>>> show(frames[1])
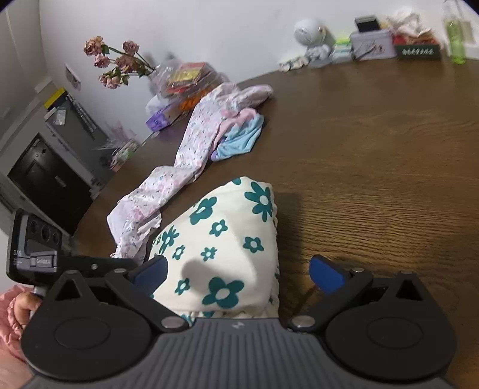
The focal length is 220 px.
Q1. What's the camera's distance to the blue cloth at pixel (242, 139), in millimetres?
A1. 369

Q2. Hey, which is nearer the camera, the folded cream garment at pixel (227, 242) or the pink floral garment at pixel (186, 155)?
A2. folded cream garment

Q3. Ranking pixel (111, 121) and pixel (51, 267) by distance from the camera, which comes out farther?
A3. pixel (111, 121)

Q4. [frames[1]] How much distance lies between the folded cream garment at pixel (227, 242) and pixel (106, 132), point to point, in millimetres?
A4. 3026

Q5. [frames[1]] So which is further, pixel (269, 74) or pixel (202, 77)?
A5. pixel (202, 77)

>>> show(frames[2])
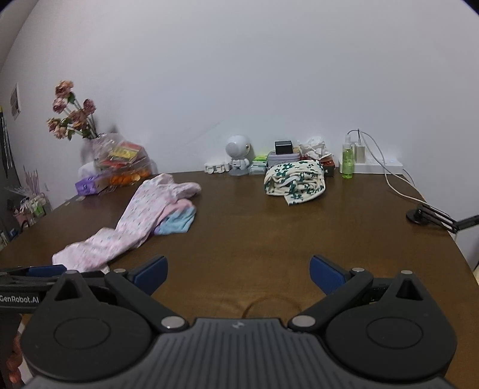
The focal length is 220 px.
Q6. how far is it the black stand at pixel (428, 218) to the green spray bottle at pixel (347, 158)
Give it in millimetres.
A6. 307

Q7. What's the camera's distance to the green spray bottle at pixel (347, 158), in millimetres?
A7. 594

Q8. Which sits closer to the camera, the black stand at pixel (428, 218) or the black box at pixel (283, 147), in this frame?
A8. black stand

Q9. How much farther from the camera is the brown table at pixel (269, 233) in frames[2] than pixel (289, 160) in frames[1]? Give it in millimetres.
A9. 138

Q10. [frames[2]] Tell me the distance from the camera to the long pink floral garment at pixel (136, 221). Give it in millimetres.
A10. 490

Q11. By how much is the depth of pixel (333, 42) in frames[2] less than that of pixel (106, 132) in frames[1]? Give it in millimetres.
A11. 1938

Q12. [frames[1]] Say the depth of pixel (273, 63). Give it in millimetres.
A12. 615

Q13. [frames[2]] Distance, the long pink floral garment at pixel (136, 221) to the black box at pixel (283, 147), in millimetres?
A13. 479

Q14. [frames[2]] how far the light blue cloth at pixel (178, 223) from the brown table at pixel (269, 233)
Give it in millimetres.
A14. 203

